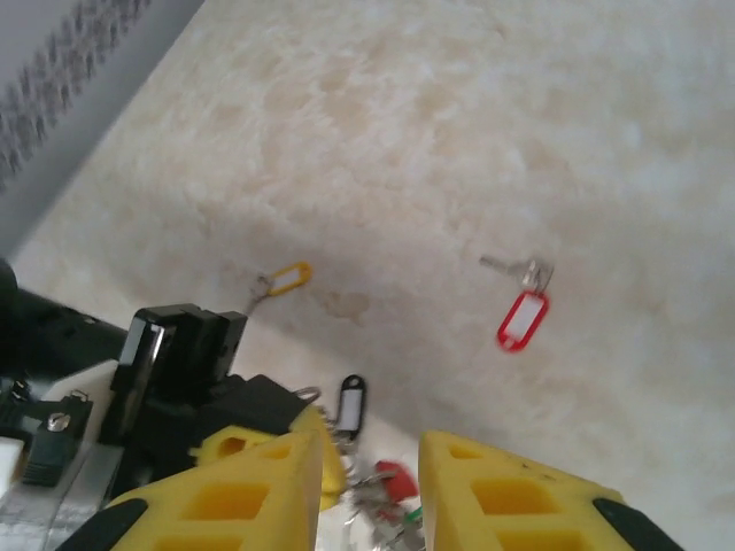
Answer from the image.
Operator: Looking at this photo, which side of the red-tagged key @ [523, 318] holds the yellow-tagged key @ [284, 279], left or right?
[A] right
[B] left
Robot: B
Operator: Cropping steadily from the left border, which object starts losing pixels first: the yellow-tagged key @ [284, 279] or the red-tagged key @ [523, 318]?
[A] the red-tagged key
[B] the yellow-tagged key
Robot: B
